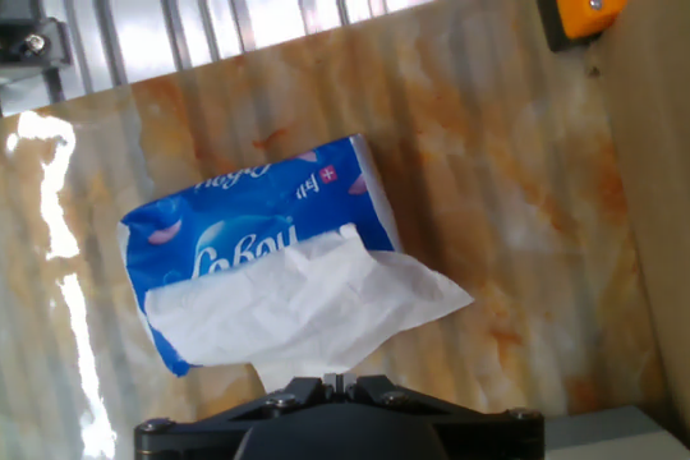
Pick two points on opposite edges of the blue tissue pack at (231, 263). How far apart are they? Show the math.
Real span ≈ 14.1 cm
Opposite edges: (136, 300), (388, 202)
Span in the image = sqrt((388 - 136)^2 + (300 - 202)^2) = 270 px
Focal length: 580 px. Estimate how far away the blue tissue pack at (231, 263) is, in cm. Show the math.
Distance from the camera = focal length * real span / span in the image = 580 * 14.1 / 270 = 30.3 cm
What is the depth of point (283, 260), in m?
0.290
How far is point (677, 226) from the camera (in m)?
0.245
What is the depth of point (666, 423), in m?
0.341
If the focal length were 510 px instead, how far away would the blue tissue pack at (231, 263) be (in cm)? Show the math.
Distance from the camera = focal length * real span / span in the image = 510 * 14.1 / 270 = 26.6 cm
